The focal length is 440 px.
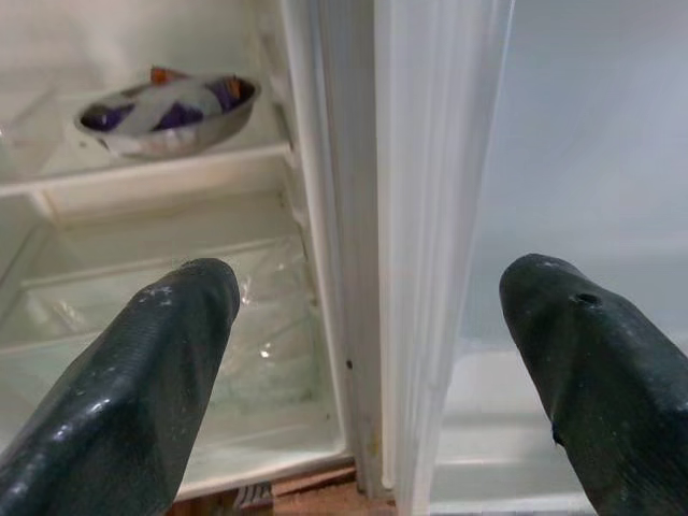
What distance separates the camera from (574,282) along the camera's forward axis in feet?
0.27

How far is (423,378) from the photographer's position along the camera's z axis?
0.921ft

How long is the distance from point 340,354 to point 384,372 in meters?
0.04

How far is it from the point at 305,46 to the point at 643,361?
214 millimetres

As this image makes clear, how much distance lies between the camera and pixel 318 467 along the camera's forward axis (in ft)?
1.97

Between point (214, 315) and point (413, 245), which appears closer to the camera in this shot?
point (214, 315)

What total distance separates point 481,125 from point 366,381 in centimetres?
31.4

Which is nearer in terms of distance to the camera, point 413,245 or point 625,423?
point 625,423

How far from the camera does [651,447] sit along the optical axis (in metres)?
0.06

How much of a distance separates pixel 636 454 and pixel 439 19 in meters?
0.14

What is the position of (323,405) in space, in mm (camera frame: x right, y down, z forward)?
(-35, 214, 640)

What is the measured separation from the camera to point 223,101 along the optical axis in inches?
15.52

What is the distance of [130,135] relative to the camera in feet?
1.16

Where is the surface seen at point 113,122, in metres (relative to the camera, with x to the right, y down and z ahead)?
(-0.198, -0.117, 0.370)

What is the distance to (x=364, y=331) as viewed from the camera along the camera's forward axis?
0.38 metres

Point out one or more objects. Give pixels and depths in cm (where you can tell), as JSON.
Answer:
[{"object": "metal bowl", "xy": [168, 109], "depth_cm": 37.4}, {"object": "fridge cabinet", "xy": [149, 276]}]

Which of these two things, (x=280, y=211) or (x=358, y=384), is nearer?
(x=358, y=384)

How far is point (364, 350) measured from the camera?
0.39 m
